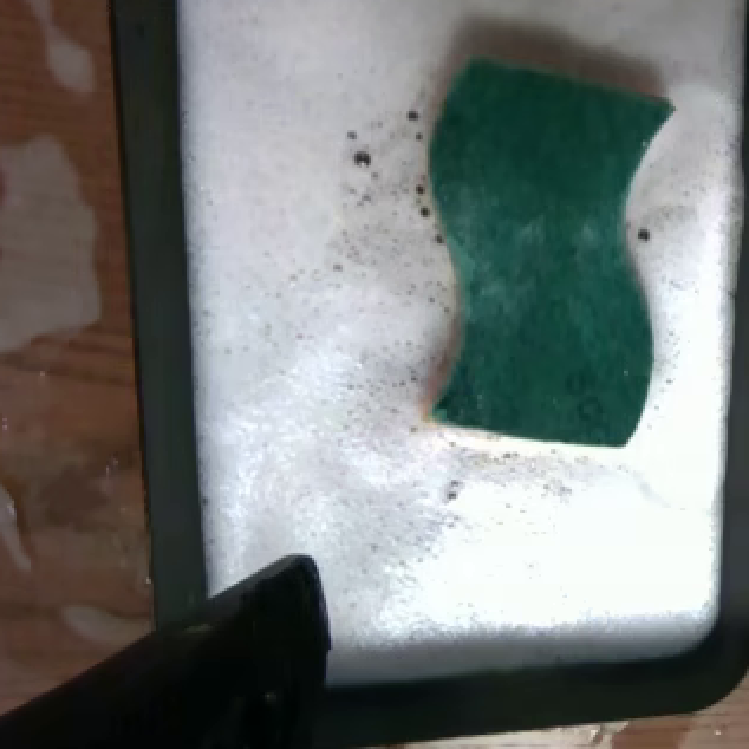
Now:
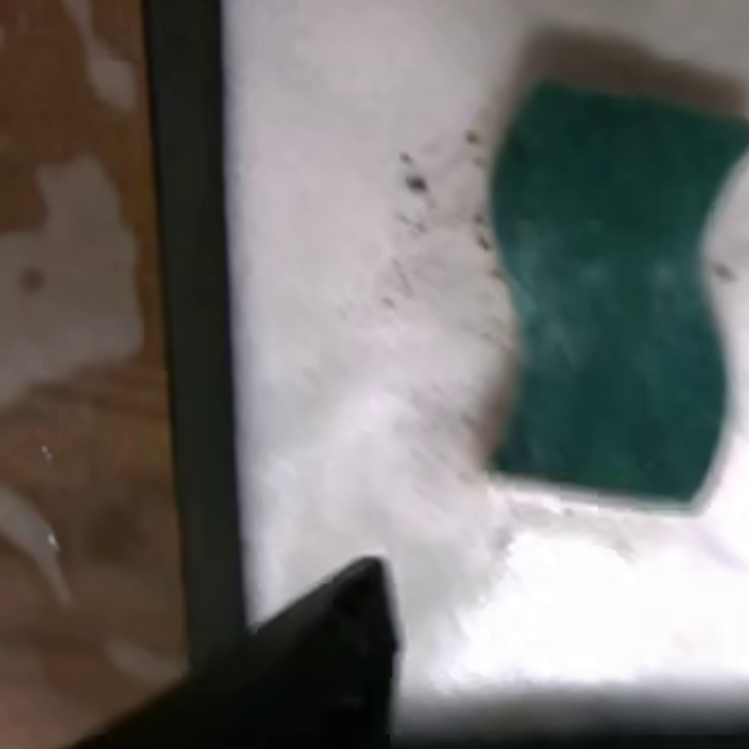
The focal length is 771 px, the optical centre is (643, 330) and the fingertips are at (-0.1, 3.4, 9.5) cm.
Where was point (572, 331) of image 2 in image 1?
[509, 289]
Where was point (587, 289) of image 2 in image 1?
[521, 249]
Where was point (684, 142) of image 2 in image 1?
[604, 116]
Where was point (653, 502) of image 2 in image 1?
[590, 446]
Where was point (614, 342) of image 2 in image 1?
[547, 298]
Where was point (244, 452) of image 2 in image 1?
[203, 412]
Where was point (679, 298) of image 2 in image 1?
[605, 257]
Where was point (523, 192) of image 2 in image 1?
[461, 161]
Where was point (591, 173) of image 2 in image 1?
[522, 143]
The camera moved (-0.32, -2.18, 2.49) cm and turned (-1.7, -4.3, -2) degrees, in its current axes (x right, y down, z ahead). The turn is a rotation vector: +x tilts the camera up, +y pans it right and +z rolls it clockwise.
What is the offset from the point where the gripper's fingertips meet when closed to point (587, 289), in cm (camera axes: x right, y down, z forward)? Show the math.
Same point in image 1: (521, 249)
Lens distortion: small
Without the rotation = (521, 249) rotated by (1.7, 4.3, 2) degrees = (583, 223)
Disparity in y = 223 - 289 = -66 px
Pixels from centre = 223 - 330 = -107 px
Depth = (focal length · move down - pixels from centre · move ahead) / disparity = (771 · (-2.18) - (-107) · 2.49) / (-66) = (-1680.78 - (-266.43)) / (-66) = -1414.35 / (-66) = 21.4 cm
Right of the camera = (x - centre x) · depth / focal length = (587 - 643) · 21.4 / 771 = -1.6 cm
Down from the camera = (y - centre y) · depth / focal length = (289 - 330) · 21.4 / 771 = -1.1 cm
From the fingertips = (right, down, depth) - fingertips = (-1.6, -1.1, 21.4) - (-0.1, 3.4, 9.5) = (-1.5, -4.5, 11.9) cm
Is that point where the fingertips would close? no
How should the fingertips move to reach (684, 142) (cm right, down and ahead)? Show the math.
Same point in image 1: (604, 116)
Lens distortion: small
Without the rotation = (604, 116) rotated by (1.7, 4.3, 2) degrees = (670, 91)
Disparity in y = 91 - 142 = -51 px
Pixels from centre = 91 - 330 = -239 px
Depth = (focal length · move down - pixels from centre · move ahead) / disparity = (771 · (-2.18) - (-239) · 2.49) / (-51) = (-1680.78 - (-595.11)) / (-51) = -1085.67 / (-51) = 21.3 cm
Right of the camera = (x - centre x) · depth / focal length = (684 - 643) · 21.3 / 771 = 1.1 cm
Down from the camera = (y - centre y) · depth / focal length = (142 - 330) · 21.3 / 771 = -5.2 cm
From the fingertips = (right, down, depth) - fingertips = (1.1, -5.2, 21.3) - (-0.1, 3.4, 9.5) = (1.2, -8.6, 11.8) cm
Is that point where the fingertips would close? no
